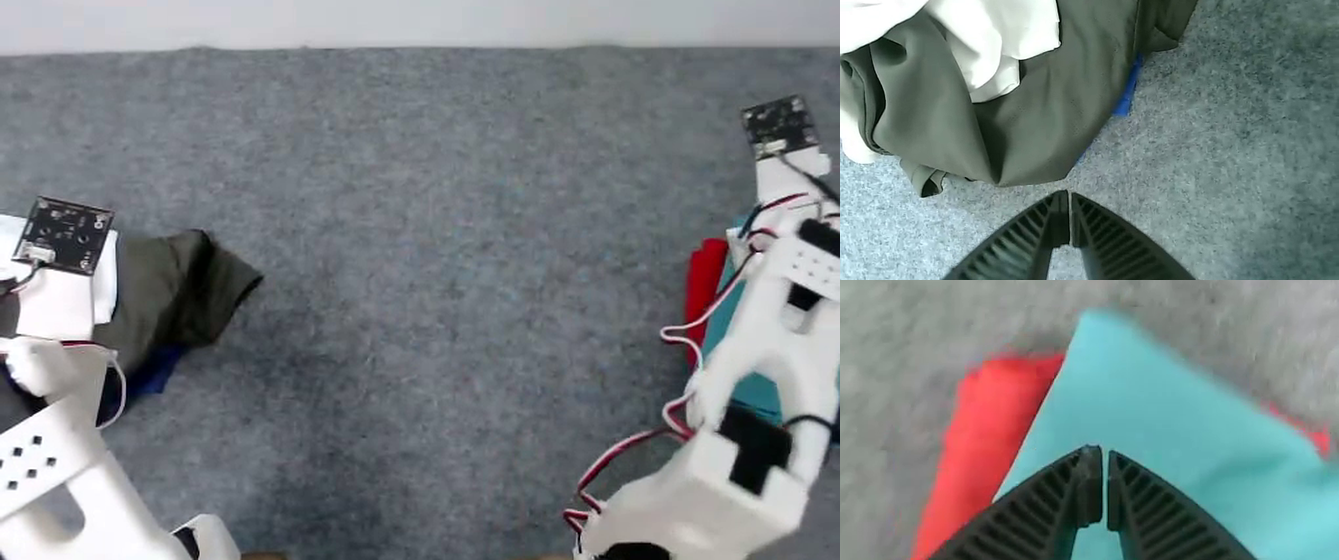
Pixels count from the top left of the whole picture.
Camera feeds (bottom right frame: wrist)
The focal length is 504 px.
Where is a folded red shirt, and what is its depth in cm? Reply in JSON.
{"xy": [981, 447], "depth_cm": 16.2}
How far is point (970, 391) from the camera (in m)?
0.162
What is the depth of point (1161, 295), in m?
0.215
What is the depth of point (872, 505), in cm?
16.9
